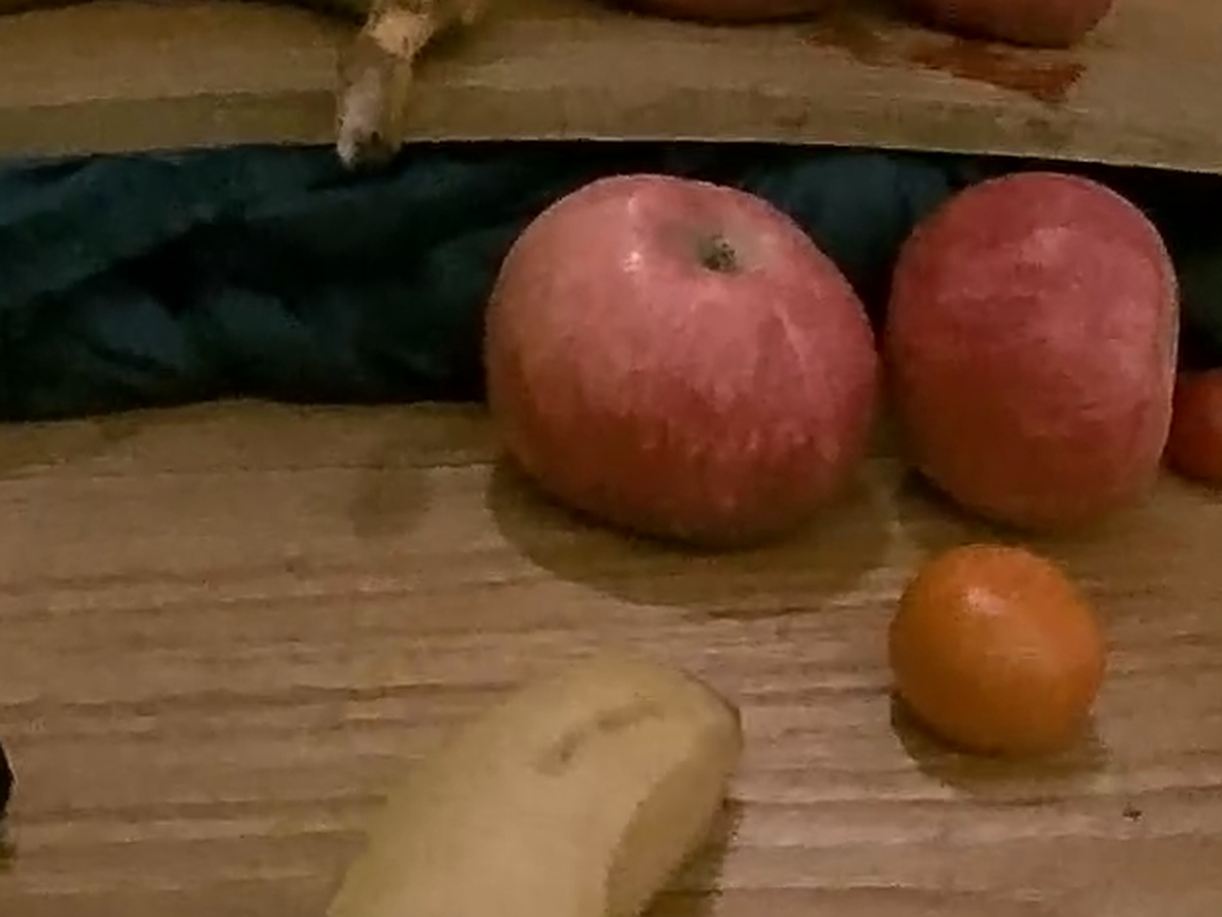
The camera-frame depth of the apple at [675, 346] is 22.6 centimeters.
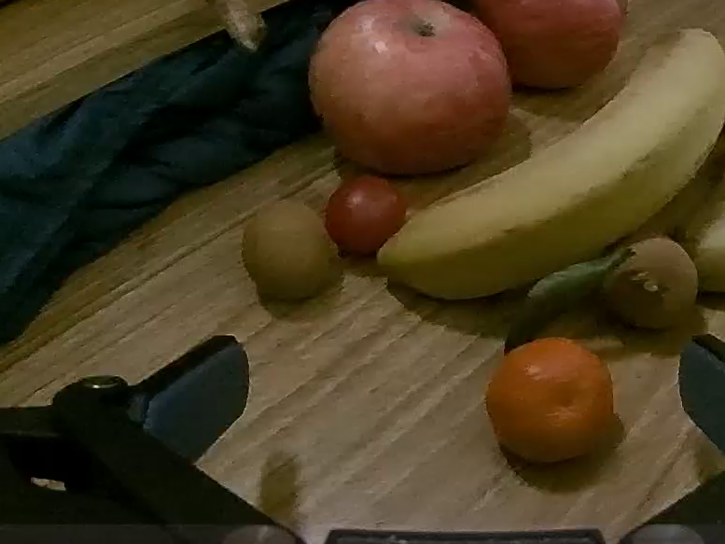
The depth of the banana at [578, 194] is 17.3 centimeters.
